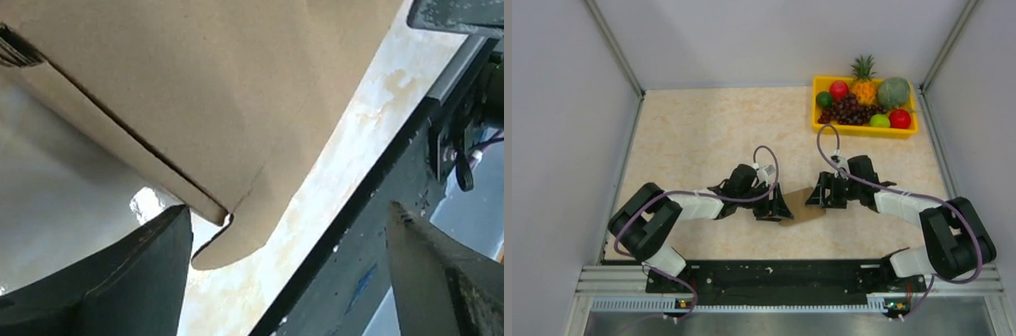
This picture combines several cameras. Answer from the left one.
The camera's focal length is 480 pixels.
1. Along the approach vector, what's the offset from the TCP to the box at (215, 18)?
0.028 meters
2. Find the left/right offset of the box at (215, 18) relative to the tips of the gripper.
left: 0.019 meters
